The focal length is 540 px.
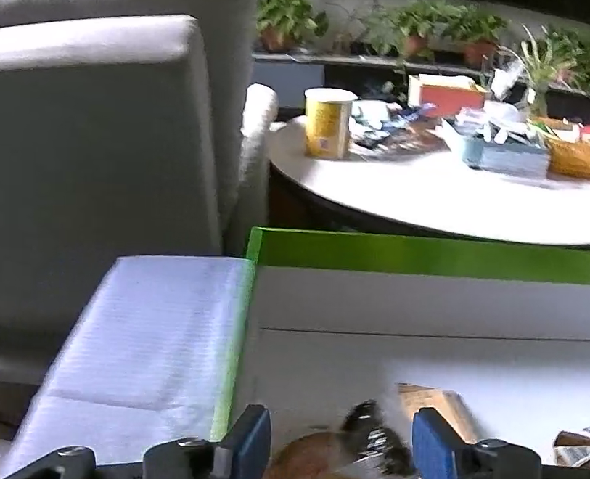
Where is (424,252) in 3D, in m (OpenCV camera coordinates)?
(0.074, 0.007, 0.306)

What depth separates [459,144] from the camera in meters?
0.980

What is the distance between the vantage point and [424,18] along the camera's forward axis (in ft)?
7.529

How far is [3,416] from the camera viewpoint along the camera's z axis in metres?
0.905

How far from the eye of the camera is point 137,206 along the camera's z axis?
22.97 inches

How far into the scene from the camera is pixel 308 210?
0.873 meters

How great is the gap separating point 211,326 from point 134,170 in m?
0.259

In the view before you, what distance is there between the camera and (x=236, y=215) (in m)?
0.799

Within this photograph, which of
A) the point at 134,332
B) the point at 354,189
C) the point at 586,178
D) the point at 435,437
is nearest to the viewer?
the point at 435,437

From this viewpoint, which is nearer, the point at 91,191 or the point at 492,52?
the point at 91,191

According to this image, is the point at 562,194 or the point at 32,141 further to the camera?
the point at 562,194

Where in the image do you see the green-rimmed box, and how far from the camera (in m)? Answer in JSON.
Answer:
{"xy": [453, 250], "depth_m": 0.304}

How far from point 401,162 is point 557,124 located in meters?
0.416

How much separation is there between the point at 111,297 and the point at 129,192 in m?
0.226

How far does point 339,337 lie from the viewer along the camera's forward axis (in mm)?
330

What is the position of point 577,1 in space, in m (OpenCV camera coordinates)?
(1.391, -1.252, 2.308)

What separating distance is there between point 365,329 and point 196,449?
0.237 metres

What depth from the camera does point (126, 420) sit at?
0.853ft
